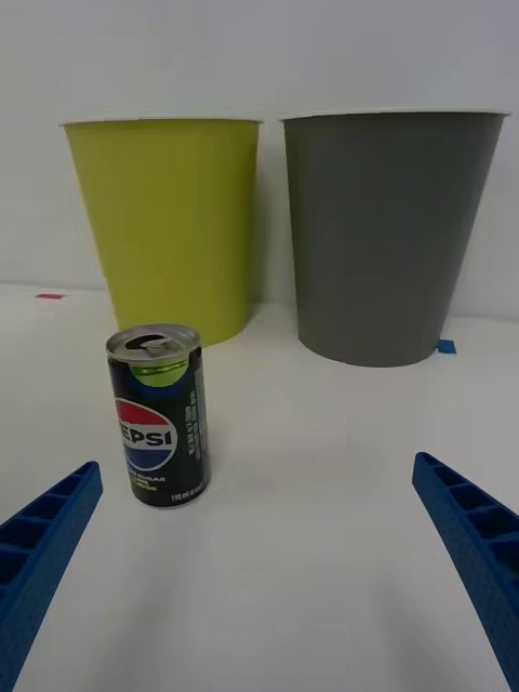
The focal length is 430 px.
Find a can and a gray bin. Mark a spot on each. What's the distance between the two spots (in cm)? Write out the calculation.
Can: pixel (157, 385), depth ≈ 22.3 cm
Gray bin: pixel (381, 231), depth ≈ 36.2 cm
Offset in the image plane ≈ 19.9 cm
Depth offset = 36.2 - 22.3 = 13.9 cm
Straight-line distance = √(offset in the image plane² + depth offset²) = √(19.9² + 13.9²) = 24.3 cm
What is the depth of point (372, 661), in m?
0.177
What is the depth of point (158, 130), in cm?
35.9
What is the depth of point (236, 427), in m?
0.336
